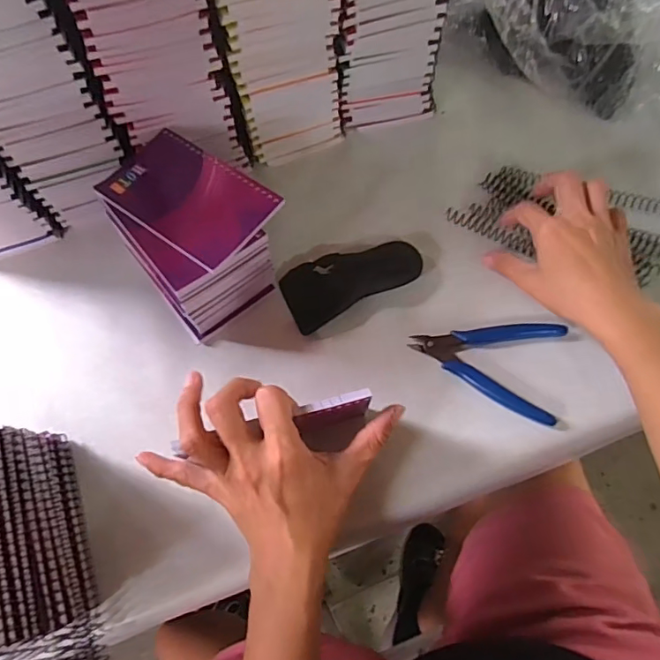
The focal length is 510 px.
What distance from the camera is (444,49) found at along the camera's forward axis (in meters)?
0.55

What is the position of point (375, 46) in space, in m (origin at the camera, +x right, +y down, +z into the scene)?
(0.040, -0.248, 0.446)

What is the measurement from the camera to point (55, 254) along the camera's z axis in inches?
18.91

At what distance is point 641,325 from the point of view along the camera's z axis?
1.158 feet

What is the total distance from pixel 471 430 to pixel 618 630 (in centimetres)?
23.3

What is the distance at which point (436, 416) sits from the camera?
0.40 meters

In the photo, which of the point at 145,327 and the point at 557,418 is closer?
the point at 557,418

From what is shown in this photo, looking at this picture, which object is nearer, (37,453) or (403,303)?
(37,453)

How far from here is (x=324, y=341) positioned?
43.5 centimetres

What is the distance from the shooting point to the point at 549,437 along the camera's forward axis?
39.0 cm

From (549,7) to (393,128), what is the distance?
17.4cm

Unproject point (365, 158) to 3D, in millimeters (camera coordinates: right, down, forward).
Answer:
(36, -173, 515)

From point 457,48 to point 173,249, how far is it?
0.39 meters

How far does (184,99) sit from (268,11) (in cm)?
9.4

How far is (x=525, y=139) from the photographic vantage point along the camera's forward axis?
50.6cm

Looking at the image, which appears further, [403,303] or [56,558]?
[403,303]

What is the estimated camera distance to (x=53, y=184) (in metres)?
0.44

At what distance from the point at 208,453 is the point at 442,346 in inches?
8.19

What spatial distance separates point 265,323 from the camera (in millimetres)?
441

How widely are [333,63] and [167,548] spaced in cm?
41.3

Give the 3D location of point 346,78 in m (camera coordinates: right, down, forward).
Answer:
(0.015, -0.231, 0.470)

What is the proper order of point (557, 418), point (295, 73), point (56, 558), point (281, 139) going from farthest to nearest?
point (281, 139)
point (295, 73)
point (557, 418)
point (56, 558)

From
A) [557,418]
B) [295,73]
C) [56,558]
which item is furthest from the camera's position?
[295,73]
